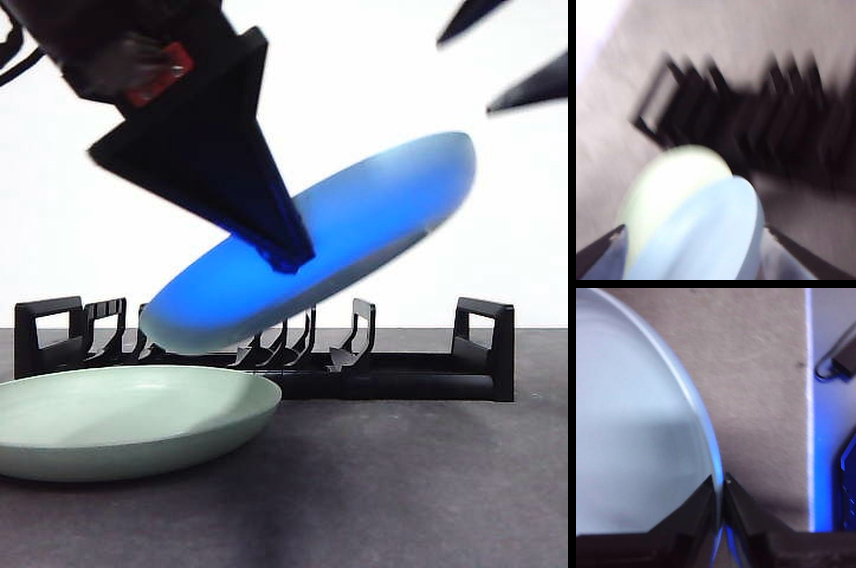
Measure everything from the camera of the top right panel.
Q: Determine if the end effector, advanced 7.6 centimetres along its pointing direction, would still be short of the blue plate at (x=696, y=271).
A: yes
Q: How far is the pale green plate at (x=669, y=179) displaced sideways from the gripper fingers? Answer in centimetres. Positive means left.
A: 3.6
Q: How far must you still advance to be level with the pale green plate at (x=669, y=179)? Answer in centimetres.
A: 30.5
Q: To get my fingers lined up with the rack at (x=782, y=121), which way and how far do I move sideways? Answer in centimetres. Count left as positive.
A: -8.9
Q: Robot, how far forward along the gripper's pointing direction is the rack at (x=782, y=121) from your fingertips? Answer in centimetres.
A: 20.6
